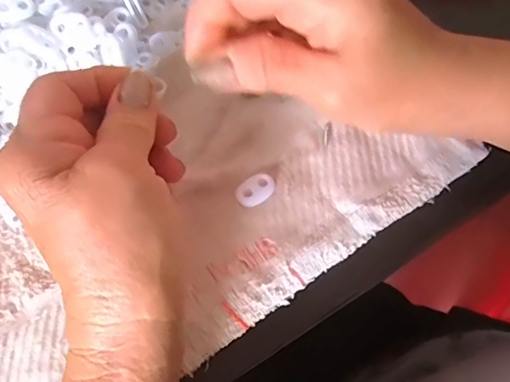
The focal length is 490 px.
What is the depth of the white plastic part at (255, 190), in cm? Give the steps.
Edge pixels: (237, 201), (273, 179)
Real span ~ 2.3 cm
Span in pixels = sqrt((273 - 237)**2 + (201 - 179)**2) = 42 px
Distance from the camera = focal length * real span / span in pixels = 490 * 2.3 / 42 = 26.8 cm
